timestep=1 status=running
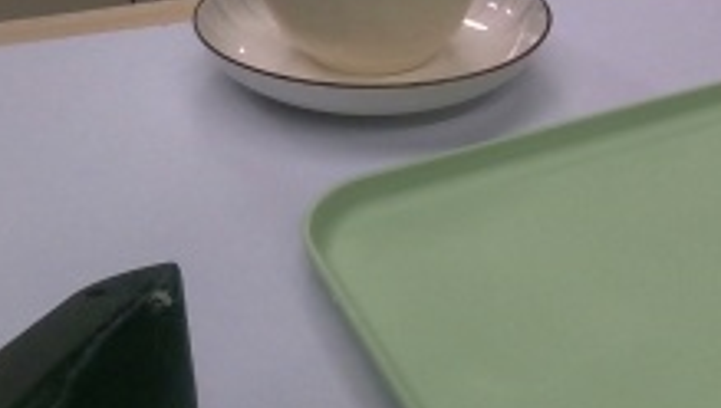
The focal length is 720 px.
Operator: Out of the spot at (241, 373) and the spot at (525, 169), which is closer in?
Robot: That's the spot at (241, 373).
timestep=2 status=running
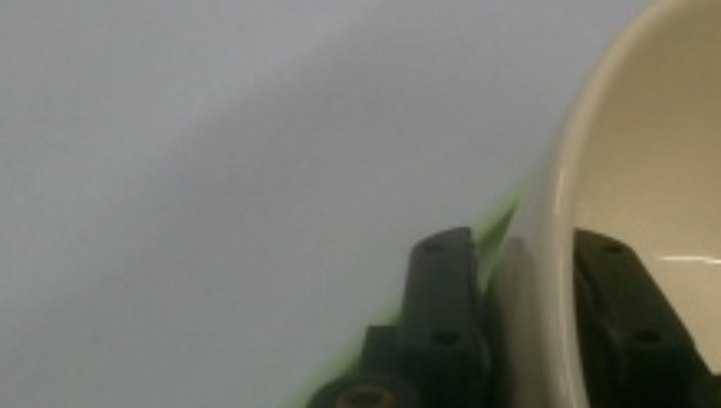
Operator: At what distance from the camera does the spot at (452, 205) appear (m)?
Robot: The depth is 0.148 m.
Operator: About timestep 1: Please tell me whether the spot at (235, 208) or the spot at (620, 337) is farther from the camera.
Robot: It would be the spot at (235, 208).
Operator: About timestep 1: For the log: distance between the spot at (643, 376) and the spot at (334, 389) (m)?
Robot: 0.095 m or so.
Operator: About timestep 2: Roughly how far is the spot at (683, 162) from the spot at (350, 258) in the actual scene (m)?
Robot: Close to 0.063 m.
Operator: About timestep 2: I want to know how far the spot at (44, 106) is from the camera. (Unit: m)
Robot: It's about 0.135 m away.
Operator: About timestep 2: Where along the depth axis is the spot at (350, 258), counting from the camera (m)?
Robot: The spot at (350, 258) sits about 0.137 m away.
